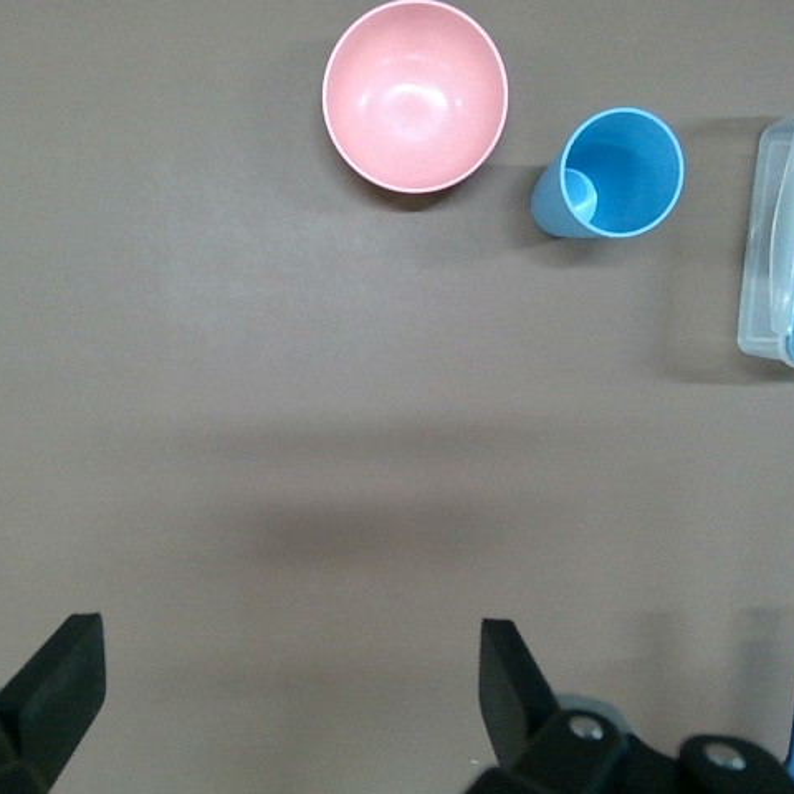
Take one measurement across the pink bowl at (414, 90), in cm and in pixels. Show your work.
Actual size ≈ 13.4 cm
Edges: (323, 96), (507, 96)
Apparent size = 507 - 323 = 184 px
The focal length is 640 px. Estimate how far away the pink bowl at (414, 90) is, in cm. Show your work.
Distance from the camera = focal length * actual size / apparent size = 640 * 13.4 / 184 = 46.6 cm
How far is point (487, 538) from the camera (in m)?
0.558
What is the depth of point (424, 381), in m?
0.540
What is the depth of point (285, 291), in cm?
52.9
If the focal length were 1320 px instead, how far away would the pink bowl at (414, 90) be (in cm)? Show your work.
Distance from the camera = focal length * actual size / apparent size = 1320 * 13.4 / 184 = 96.1 cm
